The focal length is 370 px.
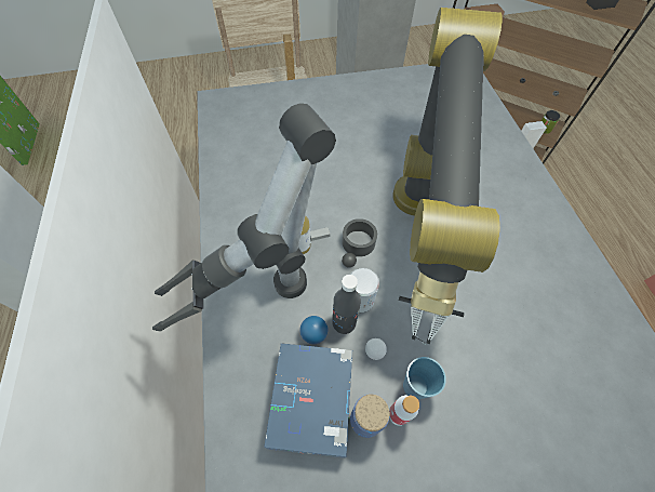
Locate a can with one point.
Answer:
[366,287]

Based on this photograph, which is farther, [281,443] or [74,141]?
[74,141]

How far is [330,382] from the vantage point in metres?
0.796

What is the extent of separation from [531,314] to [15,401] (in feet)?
3.431

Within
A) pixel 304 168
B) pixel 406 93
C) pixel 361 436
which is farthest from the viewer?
pixel 406 93

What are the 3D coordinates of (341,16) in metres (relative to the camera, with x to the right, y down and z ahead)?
(0.085, -1.477, 2.435)

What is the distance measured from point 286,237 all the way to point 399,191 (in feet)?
1.552

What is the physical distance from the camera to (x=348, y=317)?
81.8 cm

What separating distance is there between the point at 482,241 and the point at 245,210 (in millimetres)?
723

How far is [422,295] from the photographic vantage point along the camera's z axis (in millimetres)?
671

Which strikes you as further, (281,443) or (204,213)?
(204,213)

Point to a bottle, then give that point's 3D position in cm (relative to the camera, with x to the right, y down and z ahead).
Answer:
(346,306), at (3.9, 12.8, 78.4)

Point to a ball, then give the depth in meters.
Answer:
[313,330], 0.852 meters

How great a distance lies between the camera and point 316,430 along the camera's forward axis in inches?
29.37

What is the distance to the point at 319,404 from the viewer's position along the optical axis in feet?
2.532

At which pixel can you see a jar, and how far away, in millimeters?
(370,415), 705 millimeters

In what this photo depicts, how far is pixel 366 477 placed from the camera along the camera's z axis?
29.81 inches

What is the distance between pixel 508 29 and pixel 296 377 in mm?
2117

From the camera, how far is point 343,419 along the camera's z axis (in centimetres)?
75.8

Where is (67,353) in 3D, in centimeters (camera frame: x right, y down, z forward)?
(-45.9, 18.9, 64.9)

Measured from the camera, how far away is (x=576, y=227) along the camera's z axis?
1088 mm
